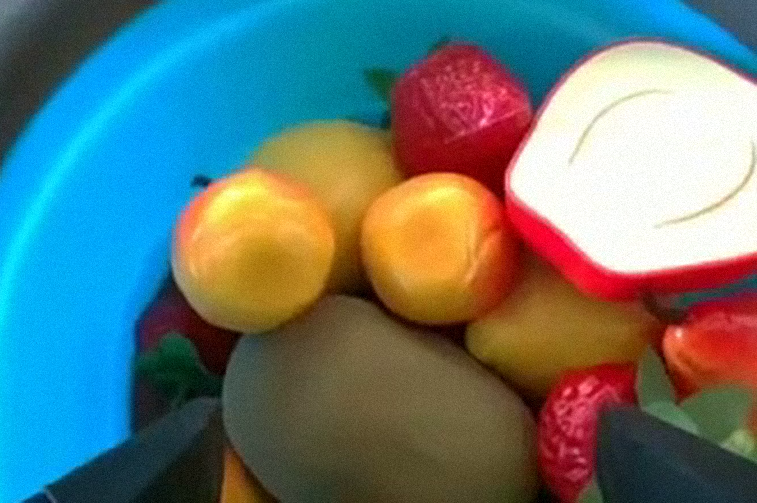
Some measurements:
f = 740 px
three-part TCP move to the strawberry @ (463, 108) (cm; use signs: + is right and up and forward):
(+1.5, +4.3, +6.3)
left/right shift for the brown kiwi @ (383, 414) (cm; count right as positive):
-0.2
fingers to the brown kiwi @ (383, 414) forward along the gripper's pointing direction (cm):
3.4
